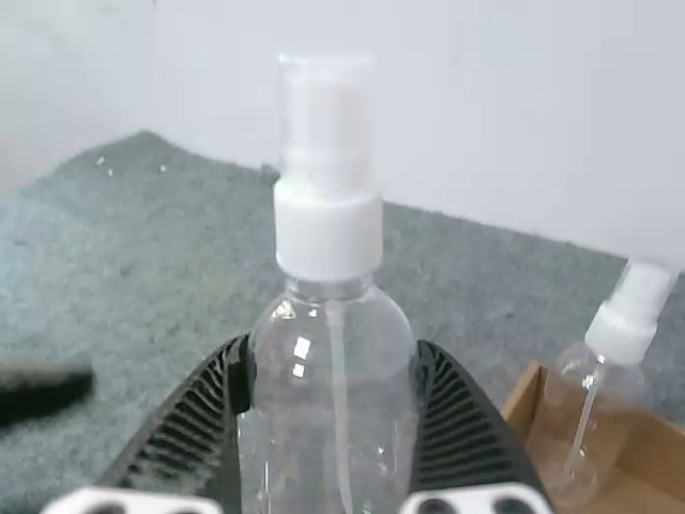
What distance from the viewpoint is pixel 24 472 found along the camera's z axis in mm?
325

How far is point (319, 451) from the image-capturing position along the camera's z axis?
0.415ft

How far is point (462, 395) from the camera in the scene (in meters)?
0.104

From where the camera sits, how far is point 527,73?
0.501m

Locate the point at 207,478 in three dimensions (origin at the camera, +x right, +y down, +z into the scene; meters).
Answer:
(-0.025, 0.038, 0.084)

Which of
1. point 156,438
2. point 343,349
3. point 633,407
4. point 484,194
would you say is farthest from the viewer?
point 484,194

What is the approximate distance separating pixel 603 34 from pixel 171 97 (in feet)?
1.909

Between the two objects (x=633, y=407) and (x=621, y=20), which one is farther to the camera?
(x=621, y=20)

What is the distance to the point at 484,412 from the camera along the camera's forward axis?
0.318 ft

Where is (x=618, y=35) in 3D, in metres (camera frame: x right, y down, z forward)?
(0.249, -0.207, 0.452)

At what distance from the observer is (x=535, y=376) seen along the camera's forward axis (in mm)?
327

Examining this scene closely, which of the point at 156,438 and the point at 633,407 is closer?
the point at 156,438

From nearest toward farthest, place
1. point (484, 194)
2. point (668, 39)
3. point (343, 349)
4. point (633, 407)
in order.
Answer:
point (343, 349) → point (633, 407) → point (668, 39) → point (484, 194)

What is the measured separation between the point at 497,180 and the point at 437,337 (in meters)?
0.230

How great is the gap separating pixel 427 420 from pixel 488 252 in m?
0.447

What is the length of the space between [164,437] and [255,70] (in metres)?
0.621

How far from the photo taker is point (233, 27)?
621mm

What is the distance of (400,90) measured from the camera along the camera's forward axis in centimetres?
56.5

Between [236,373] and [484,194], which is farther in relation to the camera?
[484,194]

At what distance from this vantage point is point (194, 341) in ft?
1.358

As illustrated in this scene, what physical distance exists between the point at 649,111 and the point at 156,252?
514 mm

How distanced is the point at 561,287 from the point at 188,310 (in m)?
0.359

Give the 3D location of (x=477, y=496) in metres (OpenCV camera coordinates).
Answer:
(0.019, 0.037, 0.075)
